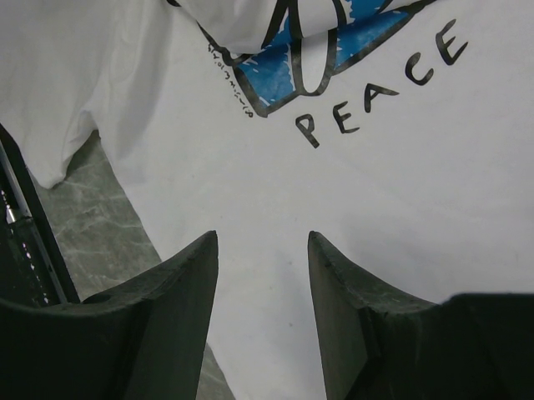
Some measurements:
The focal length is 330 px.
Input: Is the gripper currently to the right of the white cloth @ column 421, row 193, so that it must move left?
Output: No
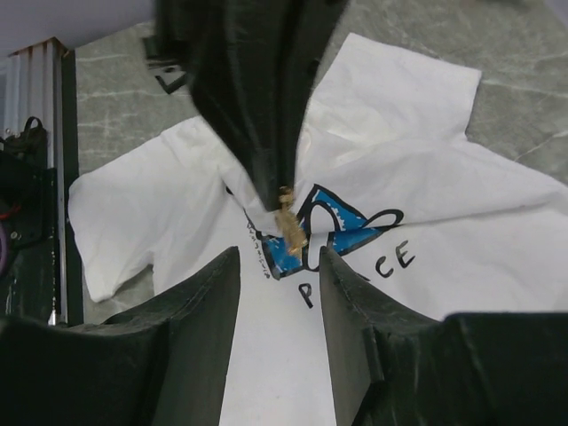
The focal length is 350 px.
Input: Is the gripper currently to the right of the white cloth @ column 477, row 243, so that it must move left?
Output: No
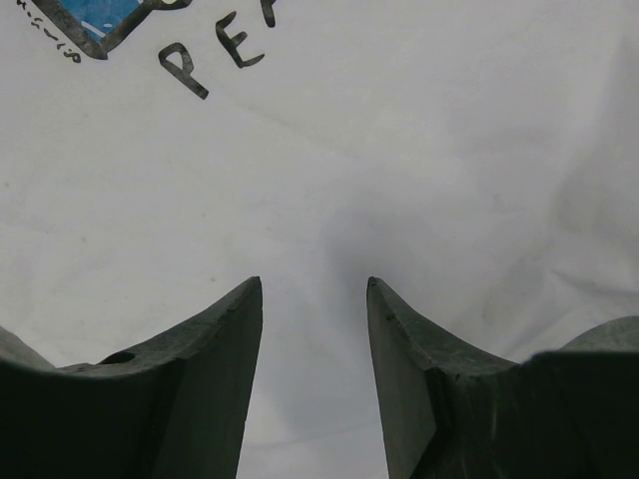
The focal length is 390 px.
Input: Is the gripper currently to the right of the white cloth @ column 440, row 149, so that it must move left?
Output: No
